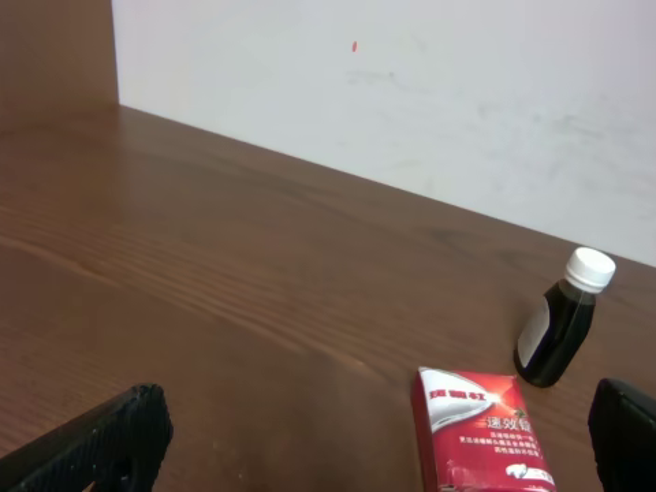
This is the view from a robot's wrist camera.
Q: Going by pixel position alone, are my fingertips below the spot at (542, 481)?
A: nope
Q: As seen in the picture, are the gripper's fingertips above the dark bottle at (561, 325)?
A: nope
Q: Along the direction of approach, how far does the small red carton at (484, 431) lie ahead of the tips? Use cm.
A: around 11.4 centimetres
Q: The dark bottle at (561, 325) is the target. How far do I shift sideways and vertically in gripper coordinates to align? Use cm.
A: right 14.2 centimetres; down 12.4 centimetres
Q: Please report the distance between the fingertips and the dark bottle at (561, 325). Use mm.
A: around 273 millimetres
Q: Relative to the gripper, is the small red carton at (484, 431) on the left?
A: nope
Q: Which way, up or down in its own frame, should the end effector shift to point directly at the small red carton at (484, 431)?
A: down
